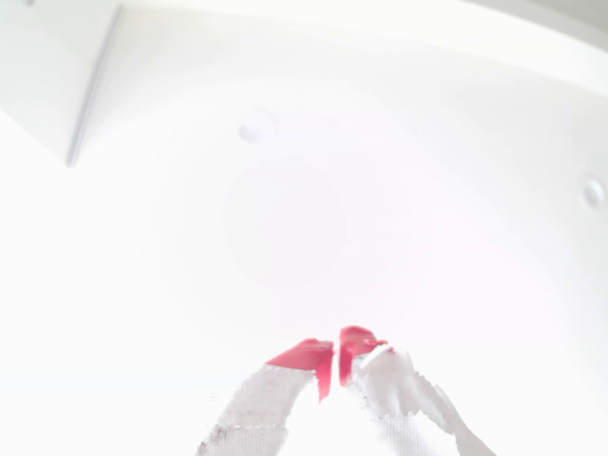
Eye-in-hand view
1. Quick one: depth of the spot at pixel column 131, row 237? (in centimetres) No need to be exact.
42 cm
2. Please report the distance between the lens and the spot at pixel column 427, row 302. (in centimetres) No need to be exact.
42 cm
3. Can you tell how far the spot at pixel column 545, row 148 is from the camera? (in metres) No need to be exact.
0.45 m
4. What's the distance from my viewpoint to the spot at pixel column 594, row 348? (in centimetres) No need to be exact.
41 cm
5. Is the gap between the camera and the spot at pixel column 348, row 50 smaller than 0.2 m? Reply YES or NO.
NO
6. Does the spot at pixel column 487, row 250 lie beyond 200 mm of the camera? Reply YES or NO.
YES
